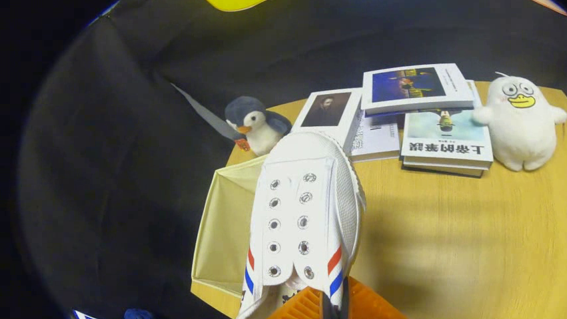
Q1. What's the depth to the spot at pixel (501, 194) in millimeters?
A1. 244 millimeters

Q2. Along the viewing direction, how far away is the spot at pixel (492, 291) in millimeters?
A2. 160 millimeters

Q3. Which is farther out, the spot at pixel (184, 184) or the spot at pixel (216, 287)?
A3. the spot at pixel (184, 184)

